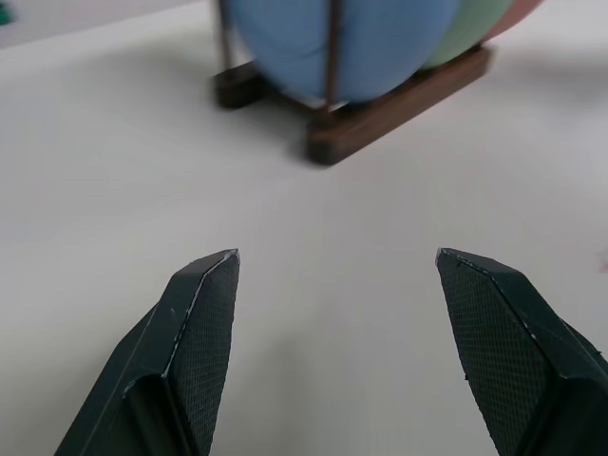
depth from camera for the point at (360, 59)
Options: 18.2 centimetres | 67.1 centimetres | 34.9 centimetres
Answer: 18.2 centimetres
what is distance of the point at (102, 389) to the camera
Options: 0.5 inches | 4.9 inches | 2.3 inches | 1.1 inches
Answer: 2.3 inches
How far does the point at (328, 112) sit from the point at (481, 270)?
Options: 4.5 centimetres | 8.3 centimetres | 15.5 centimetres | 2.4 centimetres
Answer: 15.5 centimetres
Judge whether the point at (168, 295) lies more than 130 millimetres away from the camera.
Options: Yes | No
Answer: No
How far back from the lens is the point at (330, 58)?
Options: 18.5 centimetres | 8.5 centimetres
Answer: 18.5 centimetres
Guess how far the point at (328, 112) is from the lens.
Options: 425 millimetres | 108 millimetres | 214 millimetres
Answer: 214 millimetres
